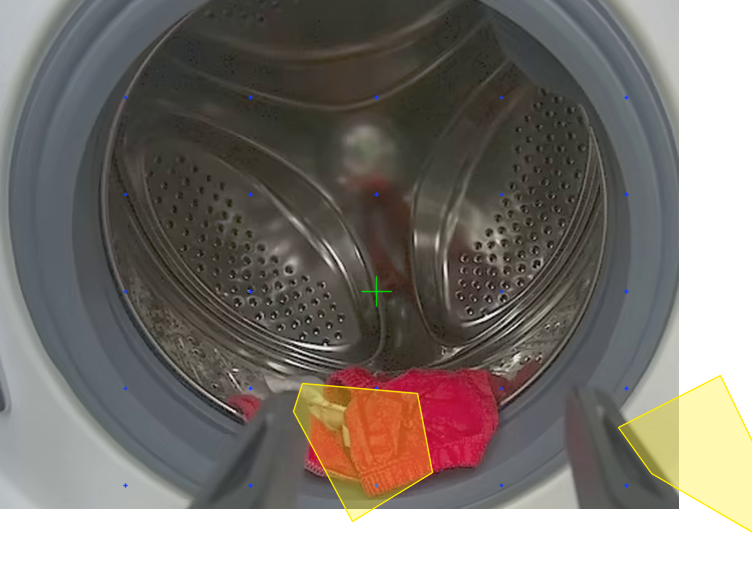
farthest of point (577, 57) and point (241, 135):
Point (241, 135).
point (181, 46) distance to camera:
68.3cm.
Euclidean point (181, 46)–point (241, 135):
9.6cm.
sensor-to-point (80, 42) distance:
32.0cm.
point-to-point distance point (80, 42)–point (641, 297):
30.0cm.
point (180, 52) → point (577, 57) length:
46.8cm.
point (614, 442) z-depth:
8.4cm.
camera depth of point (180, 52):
68.5cm.
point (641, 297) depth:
34.2cm.
